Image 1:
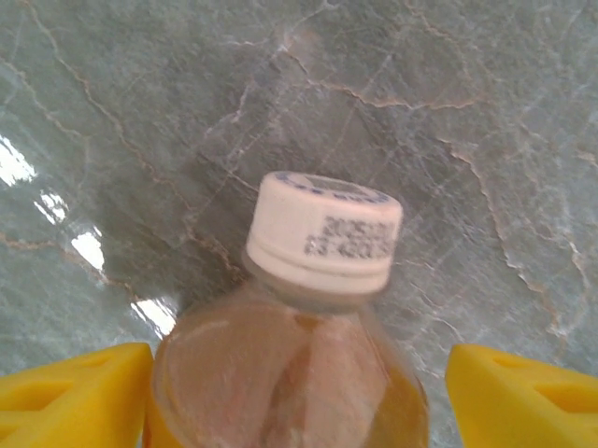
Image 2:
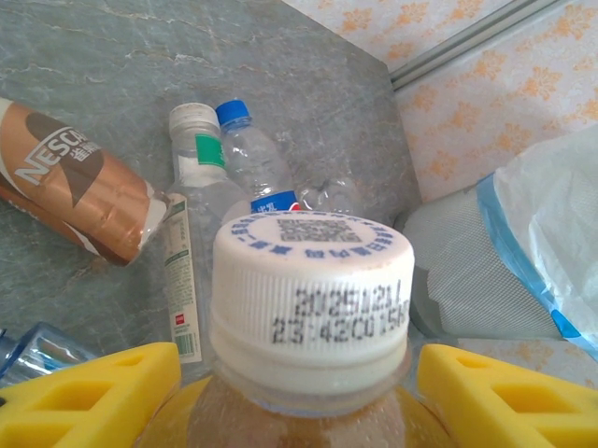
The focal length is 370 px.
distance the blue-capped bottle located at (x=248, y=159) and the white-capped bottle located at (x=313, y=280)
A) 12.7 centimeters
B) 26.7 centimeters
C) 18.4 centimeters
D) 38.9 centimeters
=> B
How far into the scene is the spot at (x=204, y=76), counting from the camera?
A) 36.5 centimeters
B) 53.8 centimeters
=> A
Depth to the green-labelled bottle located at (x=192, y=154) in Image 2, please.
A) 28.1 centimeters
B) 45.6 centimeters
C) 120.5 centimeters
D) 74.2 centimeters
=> A
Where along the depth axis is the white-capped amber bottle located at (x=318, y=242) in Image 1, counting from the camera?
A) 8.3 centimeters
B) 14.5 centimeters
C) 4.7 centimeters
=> A
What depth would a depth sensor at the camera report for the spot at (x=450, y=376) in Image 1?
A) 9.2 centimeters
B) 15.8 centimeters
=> A
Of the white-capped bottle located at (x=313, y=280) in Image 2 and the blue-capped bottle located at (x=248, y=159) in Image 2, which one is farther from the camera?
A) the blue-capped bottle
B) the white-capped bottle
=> A
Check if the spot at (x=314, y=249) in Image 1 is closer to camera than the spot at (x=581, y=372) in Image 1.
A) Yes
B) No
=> A
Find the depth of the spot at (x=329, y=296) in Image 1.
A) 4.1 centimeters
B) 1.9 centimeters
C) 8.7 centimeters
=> C
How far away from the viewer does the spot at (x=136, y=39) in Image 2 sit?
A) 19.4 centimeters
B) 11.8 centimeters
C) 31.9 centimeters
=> C
